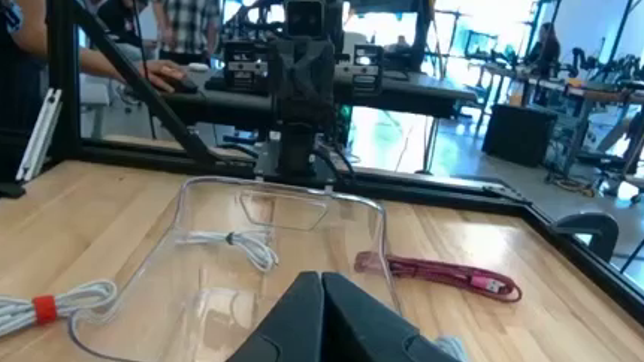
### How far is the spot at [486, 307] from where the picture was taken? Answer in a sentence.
Measured from the camera, the spot at [486, 307] is 49.5 cm away.

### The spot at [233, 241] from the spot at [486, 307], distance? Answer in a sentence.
Taking depth into account, the spot at [233, 241] and the spot at [486, 307] are 27.1 cm apart.

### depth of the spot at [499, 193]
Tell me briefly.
The camera depth at the spot at [499, 193] is 84.4 cm.

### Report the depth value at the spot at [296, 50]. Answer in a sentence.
Seen from the camera, the spot at [296, 50] lies at a depth of 54.8 cm.

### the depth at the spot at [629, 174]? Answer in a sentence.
Looking through the camera, the spot at [629, 174] is about 474.2 cm away.

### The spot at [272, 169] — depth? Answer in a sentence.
The spot at [272, 169] has a depth from the camera of 74.7 cm.

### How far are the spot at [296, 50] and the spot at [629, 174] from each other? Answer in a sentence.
The estimated distance from the spot at [629, 174] to the spot at [296, 50] is 506.7 cm.

